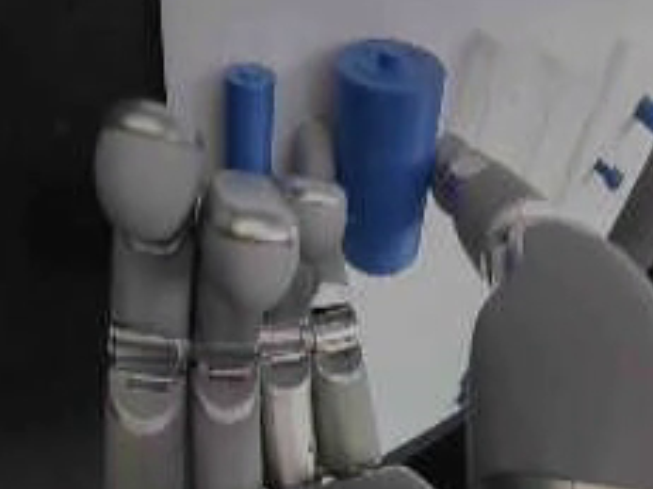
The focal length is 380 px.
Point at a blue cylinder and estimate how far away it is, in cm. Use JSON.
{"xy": [388, 91], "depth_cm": 9.8}
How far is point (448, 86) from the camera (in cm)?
14.1
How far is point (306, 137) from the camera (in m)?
0.12
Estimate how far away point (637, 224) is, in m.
0.42
